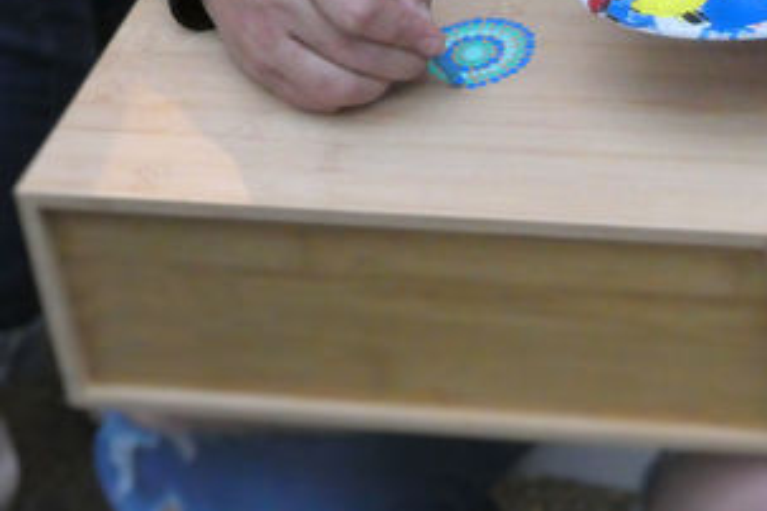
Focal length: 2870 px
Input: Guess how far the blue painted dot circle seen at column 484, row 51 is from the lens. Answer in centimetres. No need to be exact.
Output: 150 centimetres
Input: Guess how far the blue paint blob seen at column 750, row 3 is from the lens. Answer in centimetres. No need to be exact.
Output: 141 centimetres
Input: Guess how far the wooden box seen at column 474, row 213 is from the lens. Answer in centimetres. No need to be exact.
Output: 138 centimetres
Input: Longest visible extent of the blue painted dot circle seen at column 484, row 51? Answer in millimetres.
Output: 57 millimetres
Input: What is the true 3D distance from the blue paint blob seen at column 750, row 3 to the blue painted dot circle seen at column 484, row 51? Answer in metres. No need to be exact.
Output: 0.16 metres
